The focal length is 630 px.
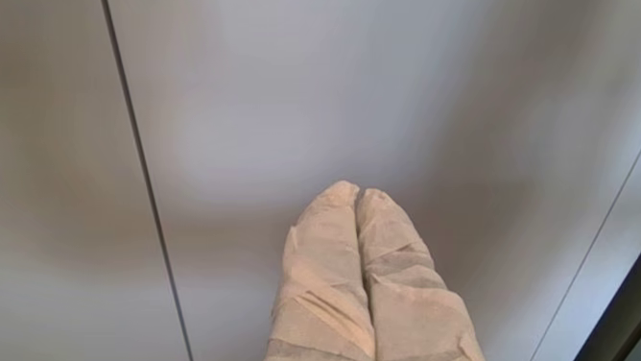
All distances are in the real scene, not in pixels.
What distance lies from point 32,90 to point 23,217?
134mm

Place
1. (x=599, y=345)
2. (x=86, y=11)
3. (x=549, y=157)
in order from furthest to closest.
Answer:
(x=599, y=345), (x=549, y=157), (x=86, y=11)

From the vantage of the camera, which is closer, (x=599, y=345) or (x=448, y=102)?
(x=448, y=102)

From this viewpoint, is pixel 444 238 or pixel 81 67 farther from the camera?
pixel 444 238

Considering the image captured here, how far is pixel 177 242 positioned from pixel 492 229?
317 millimetres

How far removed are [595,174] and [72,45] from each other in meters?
0.477

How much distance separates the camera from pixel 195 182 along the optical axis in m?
0.529

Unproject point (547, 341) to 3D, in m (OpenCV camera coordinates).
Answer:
(0.306, 0.218, 0.835)

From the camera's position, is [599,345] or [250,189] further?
[599,345]

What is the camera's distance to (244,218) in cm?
57.0

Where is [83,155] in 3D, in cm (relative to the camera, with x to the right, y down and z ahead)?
(-18.7, -2.0, 48.9)

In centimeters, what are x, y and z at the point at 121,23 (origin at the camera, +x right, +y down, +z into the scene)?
(-13.2, -10.3, 42.0)

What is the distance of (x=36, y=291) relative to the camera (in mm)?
591

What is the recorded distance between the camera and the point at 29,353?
2.177 ft

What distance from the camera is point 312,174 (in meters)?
0.545

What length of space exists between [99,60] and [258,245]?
23.8 centimetres

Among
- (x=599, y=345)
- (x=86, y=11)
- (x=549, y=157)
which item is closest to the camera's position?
(x=86, y=11)

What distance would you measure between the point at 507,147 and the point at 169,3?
31.4 cm

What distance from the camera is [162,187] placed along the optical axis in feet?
1.726

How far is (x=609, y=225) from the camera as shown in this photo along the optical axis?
0.671 m

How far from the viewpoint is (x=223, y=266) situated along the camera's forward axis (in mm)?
614

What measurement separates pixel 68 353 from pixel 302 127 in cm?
39.6

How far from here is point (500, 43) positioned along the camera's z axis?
1.594 ft
